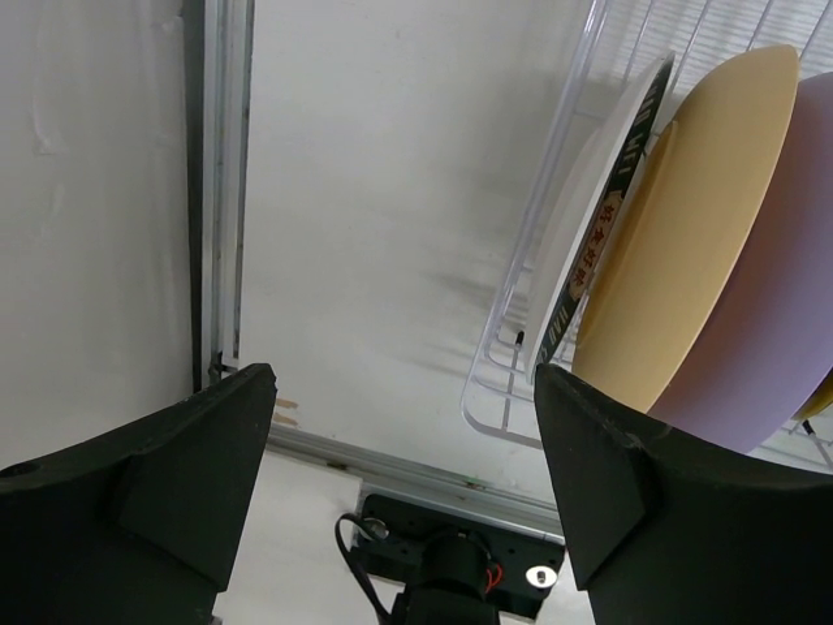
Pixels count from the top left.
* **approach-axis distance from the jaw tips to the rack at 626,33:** 257mm
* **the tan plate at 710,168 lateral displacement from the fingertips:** 112mm right
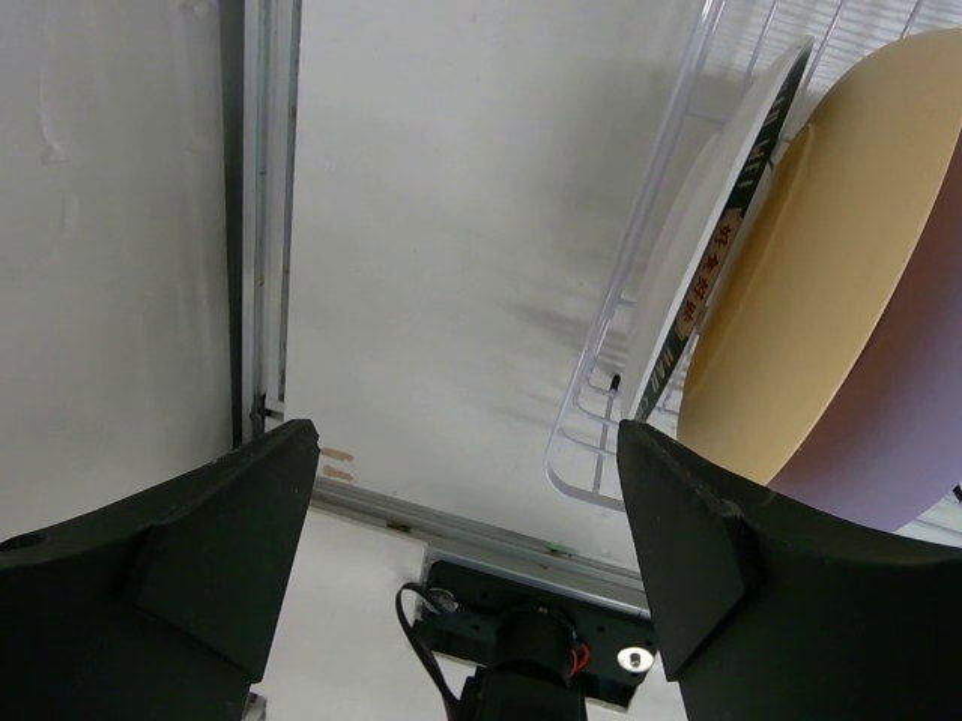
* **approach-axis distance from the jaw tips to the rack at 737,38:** 246mm
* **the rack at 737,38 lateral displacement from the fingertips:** 139mm right
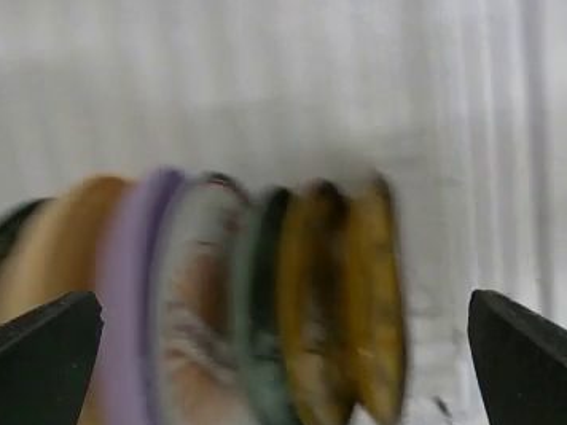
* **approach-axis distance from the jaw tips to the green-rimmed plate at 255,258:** 103mm
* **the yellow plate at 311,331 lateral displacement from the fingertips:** 10mm right
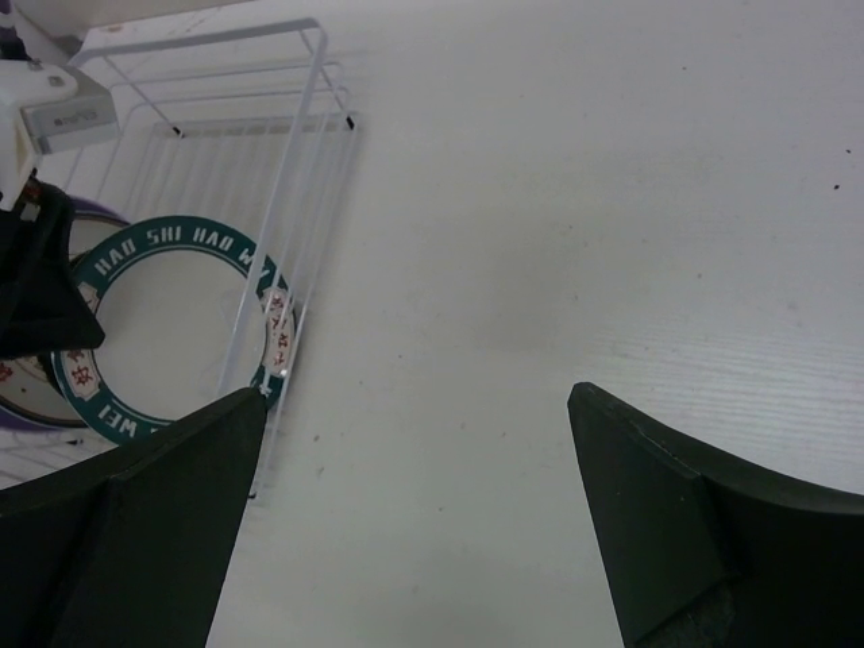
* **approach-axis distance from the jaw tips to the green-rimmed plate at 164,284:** 201mm
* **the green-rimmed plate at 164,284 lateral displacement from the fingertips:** 197mm left
